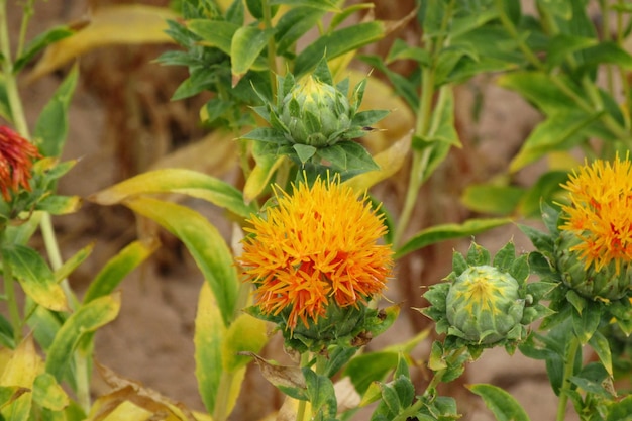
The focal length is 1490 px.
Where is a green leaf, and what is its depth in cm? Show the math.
Position in the image: (177, 185)
Edge pixels: (92, 195), (255, 209)
Span in pixels = sqrt((255 - 92)^2 + (209 - 195)^2) = 164 px
Real span ≈ 5.1 cm
Depth = focal length * real span / span in pixels = 1490 * 5.1 / 164 = 46.3 cm
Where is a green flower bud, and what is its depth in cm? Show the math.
Position in the image: (484, 305)
Edge pixels: (454, 334), (513, 277)
Span in pixels = sqrt((513 - 454)^2 + (334 - 277)^2) = 82 px
Real span ≈ 2.0 cm
Depth = focal length * real span / span in pixels = 1490 * 2.0 / 82 = 36.3 cm
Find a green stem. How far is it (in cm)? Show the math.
Position in the image: (417, 154)
Edge pixels: (397, 245), (431, 70)
Span in pixels = sqrt((431 - 397)^2 + (245 - 70)^2) = 178 px
Real span ≈ 6.2 cm
Depth = focal length * real span / span in pixels = 1490 * 6.2 / 178 = 51.9 cm
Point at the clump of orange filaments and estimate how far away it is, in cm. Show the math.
Position in the image: (316, 251)
Edge pixels: (253, 282), (381, 221)
Span in pixels = sqrt((381 - 253)^2 + (282 - 221)^2) = 142 px
Real span ≈ 3.4 cm
Depth = focal length * real span / span in pixels = 1490 * 3.4 / 142 = 35.7 cm
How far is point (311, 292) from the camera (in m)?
0.354
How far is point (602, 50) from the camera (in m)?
0.560
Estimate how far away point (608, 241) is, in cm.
37.3
